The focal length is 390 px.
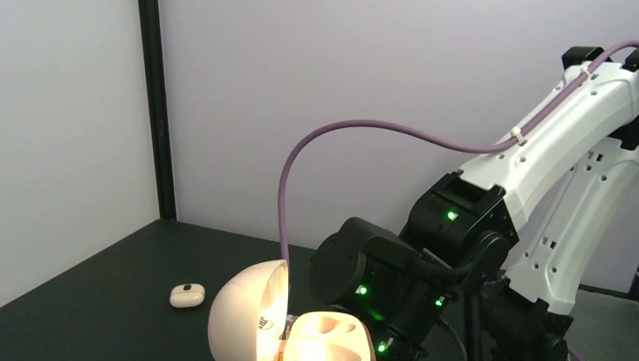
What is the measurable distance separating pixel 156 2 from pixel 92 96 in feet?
0.826

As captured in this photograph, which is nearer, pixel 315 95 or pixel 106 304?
pixel 106 304

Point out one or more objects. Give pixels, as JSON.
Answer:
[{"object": "case", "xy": [326, 358]}]

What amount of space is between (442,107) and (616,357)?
475 millimetres

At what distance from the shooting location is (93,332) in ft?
1.880

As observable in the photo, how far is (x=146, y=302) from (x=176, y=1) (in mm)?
612

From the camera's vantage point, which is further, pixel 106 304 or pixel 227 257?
pixel 227 257

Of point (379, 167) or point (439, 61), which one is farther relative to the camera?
point (379, 167)

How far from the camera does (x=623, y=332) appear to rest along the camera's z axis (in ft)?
1.974

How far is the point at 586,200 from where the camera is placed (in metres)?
0.397

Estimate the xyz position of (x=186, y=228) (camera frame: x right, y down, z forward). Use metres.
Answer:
(-0.314, 0.113, 0.912)

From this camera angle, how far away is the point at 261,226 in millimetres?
925

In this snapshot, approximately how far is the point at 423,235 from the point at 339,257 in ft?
0.281

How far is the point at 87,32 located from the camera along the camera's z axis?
0.713 metres

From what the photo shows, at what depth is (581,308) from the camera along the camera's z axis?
658mm

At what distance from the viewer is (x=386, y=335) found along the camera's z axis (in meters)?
0.322

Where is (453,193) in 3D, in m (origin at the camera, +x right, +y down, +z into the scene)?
(0.119, 0.012, 0.340)

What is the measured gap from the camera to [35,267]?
2.255 feet
